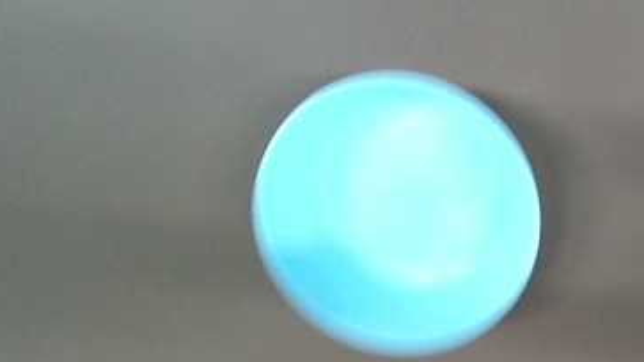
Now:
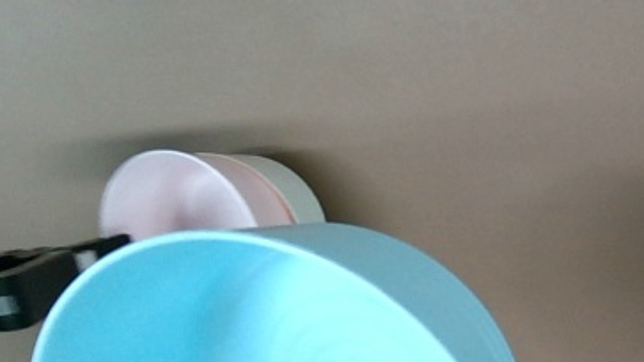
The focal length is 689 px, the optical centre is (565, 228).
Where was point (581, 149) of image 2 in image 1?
[34, 162]
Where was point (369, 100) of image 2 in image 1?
out of view
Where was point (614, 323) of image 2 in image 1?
out of view
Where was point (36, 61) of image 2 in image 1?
out of view
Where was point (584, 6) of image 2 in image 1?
out of view
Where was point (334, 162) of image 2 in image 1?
out of view
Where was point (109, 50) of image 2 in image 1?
out of view
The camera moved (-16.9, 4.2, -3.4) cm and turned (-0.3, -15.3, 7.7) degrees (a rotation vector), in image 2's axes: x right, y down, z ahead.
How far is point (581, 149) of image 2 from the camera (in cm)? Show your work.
Match in image 1: (34, 162)
Lens distortion: too large to triangulate
Depth ≈ 41.1 cm
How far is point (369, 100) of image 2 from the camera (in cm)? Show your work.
Match in image 1: out of view, so can't triangulate
Depth ≈ 42.8 cm
